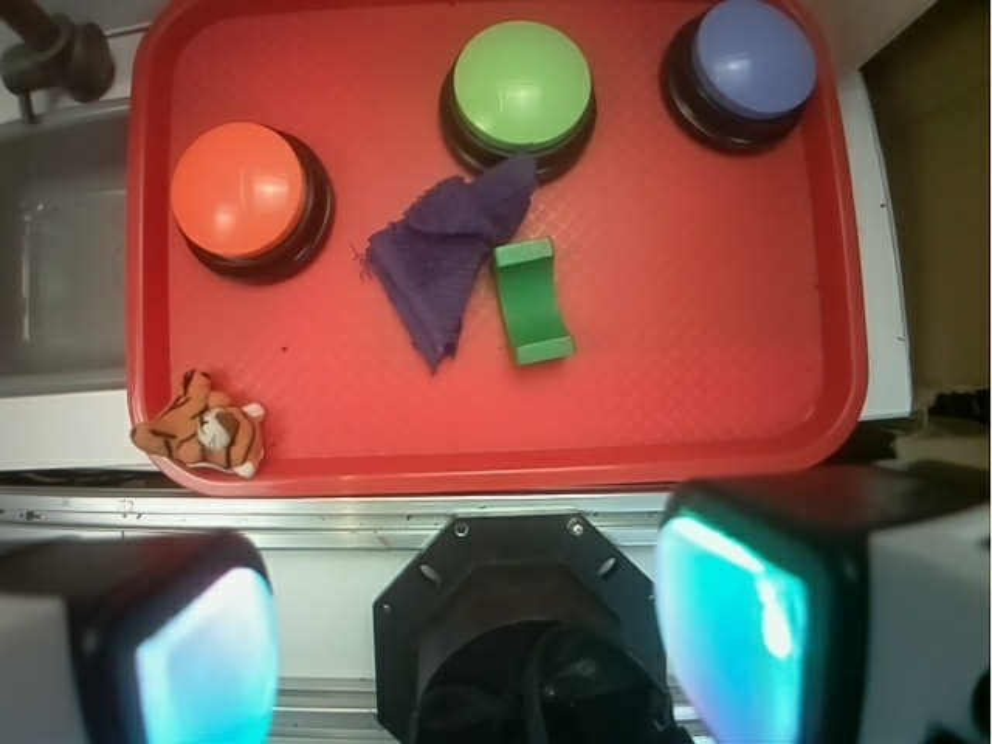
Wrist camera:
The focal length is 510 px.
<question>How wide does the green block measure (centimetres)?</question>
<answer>3 centimetres</answer>
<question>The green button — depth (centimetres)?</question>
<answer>25 centimetres</answer>
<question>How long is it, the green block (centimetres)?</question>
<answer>6 centimetres</answer>
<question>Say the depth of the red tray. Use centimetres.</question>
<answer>28 centimetres</answer>
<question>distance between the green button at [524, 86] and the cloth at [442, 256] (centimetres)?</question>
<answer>9 centimetres</answer>
